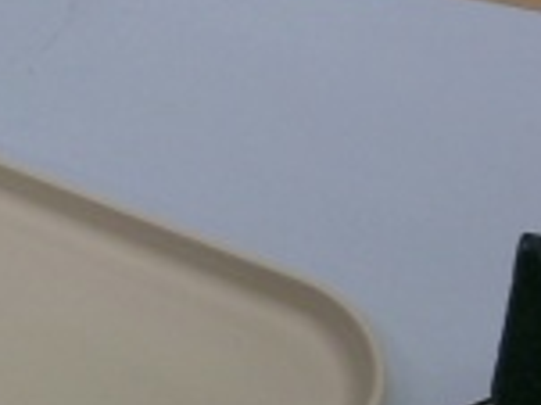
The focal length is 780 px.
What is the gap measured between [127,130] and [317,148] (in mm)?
74

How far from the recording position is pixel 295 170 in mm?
294

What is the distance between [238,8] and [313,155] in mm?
121

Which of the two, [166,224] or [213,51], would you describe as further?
[213,51]

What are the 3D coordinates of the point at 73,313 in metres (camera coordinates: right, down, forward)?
(-0.059, 0.034, 0.229)

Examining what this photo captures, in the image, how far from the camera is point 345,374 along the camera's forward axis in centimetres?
22.1

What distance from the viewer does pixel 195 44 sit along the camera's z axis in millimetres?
362

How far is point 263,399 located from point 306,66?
0.180m

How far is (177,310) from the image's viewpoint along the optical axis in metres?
0.234

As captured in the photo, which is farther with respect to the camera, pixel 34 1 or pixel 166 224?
pixel 34 1

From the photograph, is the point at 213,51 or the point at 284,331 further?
the point at 213,51

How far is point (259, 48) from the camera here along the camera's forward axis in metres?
0.363

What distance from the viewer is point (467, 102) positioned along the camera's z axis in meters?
0.337

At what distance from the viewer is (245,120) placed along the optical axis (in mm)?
318

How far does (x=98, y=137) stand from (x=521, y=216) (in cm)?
15.3

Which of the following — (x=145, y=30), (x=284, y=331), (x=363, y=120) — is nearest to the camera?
(x=284, y=331)

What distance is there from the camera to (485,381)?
0.229 m

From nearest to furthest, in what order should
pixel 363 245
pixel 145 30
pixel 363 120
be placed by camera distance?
pixel 363 245 → pixel 363 120 → pixel 145 30

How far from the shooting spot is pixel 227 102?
0.327 meters

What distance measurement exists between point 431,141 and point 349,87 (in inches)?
1.80

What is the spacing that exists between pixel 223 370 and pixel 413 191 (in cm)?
10.8

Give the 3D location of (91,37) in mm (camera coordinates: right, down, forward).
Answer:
(-85, -79, 363)

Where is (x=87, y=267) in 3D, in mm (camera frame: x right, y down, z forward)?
(-59, 21, 245)
